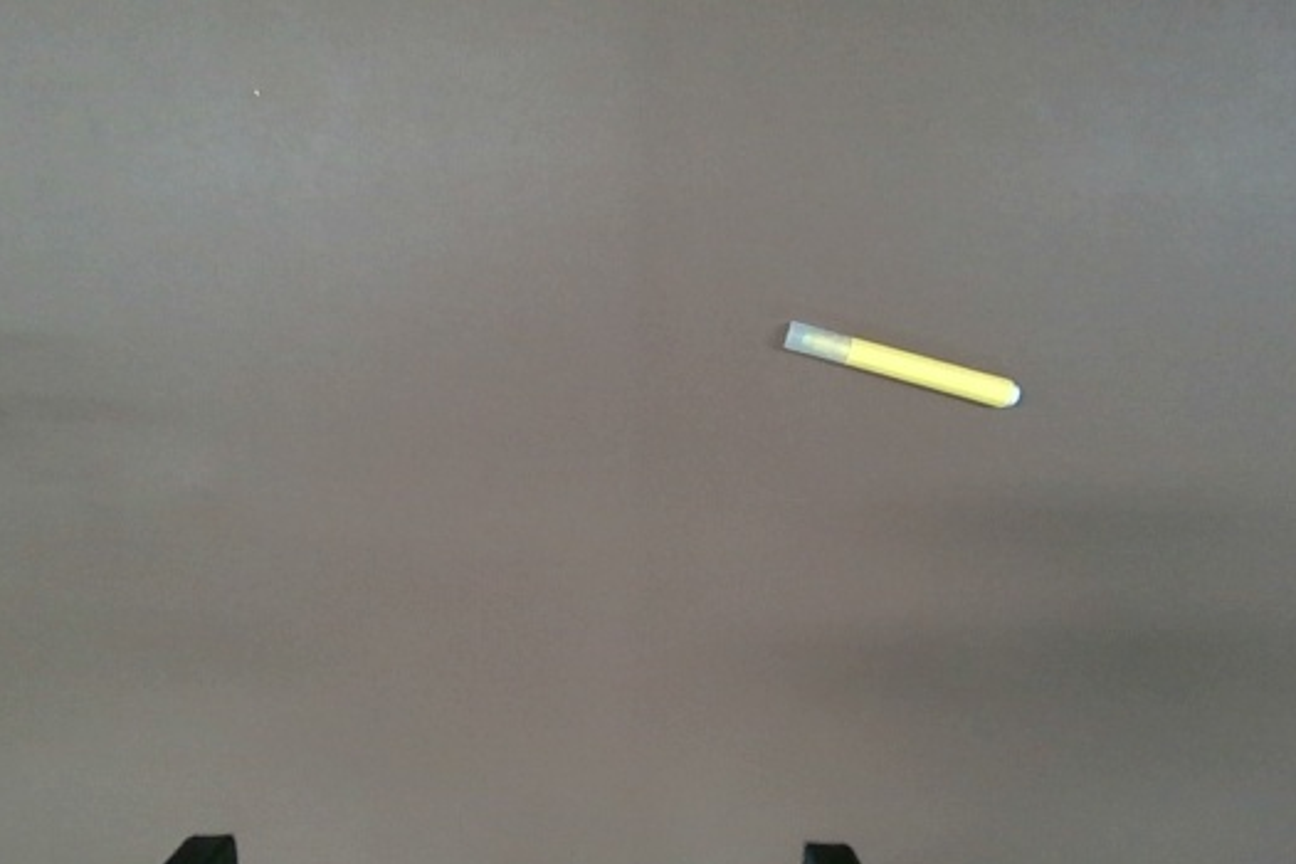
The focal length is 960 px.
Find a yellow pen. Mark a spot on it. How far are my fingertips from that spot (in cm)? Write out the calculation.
Where the fingertips would meet: at (530, 862), depth ~ 16.4 cm
Yellow pen: at (902, 369), depth ~ 53.8 cm
Ahead = object depth - fingertip depth = 53.8 - 16.4 = 37.4 cm
Right of the fingertips ~ 18.5 cm
Down from the fingertips ~ -14.2 cm
Distance = sqrt(ahead**2 + right**2 + down**2) = sqrt(37.4**2 + 18.5**2 + (-14.2)**2) = 44.1 cm
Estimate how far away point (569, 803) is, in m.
0.63
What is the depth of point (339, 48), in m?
0.53
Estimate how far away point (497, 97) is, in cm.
52.7
